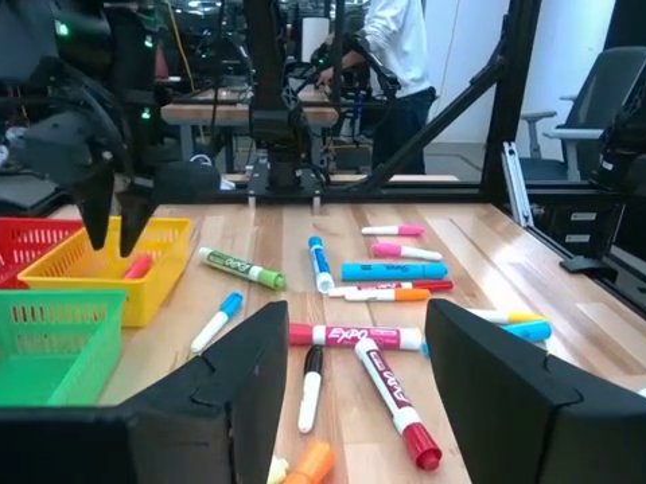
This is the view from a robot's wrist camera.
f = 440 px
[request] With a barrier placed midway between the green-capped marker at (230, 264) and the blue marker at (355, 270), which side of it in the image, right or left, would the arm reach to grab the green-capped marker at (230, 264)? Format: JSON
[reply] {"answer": "left"}
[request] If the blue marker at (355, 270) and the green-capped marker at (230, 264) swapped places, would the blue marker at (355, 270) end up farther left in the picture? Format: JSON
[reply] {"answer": "yes"}
